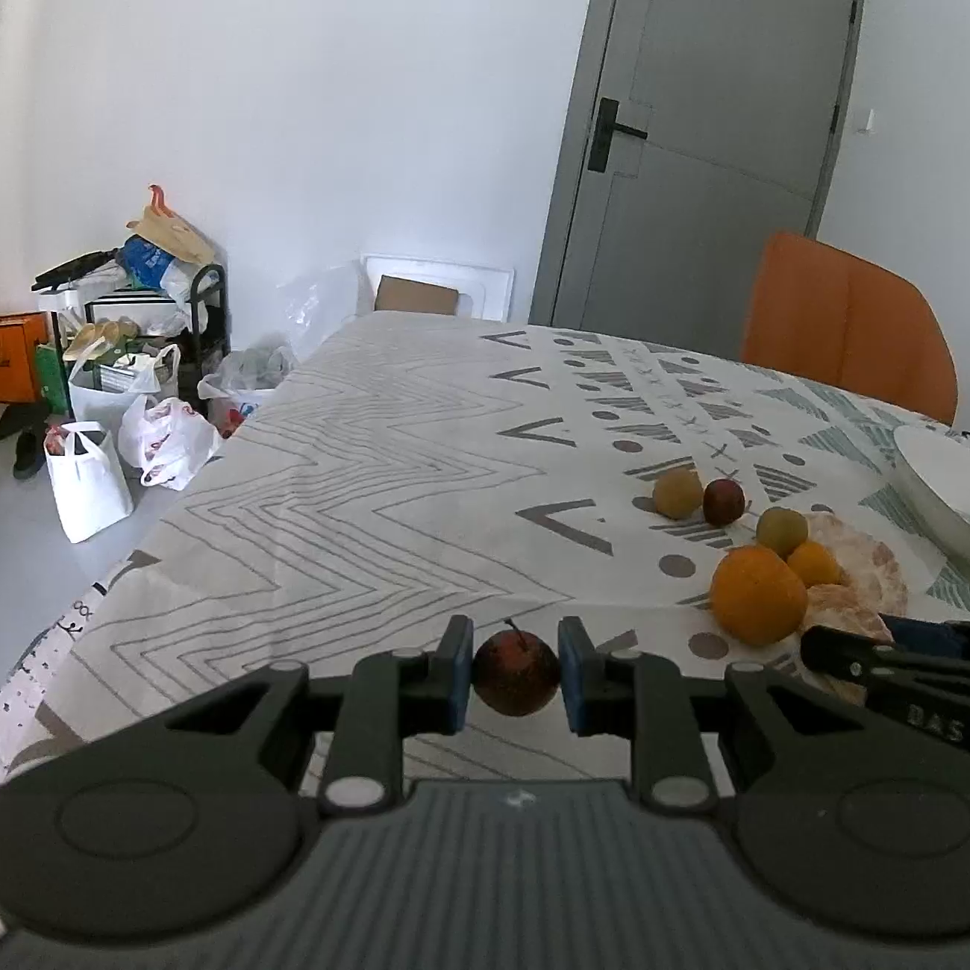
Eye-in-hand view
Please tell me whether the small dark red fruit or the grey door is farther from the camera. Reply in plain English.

The grey door is further.

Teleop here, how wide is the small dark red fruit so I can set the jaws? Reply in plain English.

That'd be about 0.02 meters.

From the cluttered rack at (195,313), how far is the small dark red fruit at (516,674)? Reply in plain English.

My estimate is 1.74 meters.

